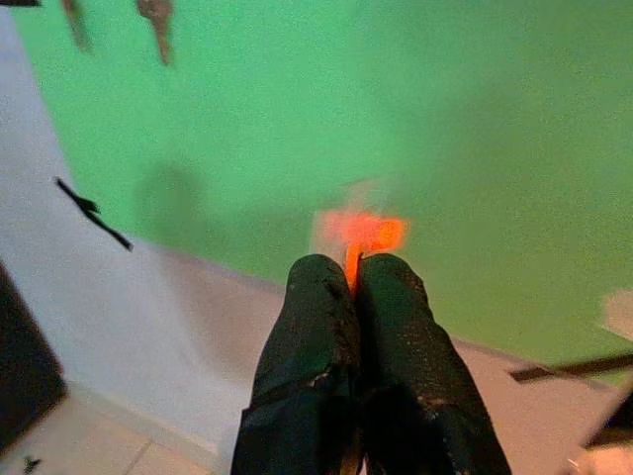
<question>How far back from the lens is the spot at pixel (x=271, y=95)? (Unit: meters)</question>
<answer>0.285m</answer>
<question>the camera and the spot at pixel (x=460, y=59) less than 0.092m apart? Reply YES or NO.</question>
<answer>NO</answer>
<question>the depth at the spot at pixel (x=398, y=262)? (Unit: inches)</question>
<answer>3.6in</answer>
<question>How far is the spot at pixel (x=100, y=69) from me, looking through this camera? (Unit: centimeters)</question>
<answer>34.5cm</answer>
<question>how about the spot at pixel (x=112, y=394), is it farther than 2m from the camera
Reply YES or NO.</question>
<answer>NO</answer>
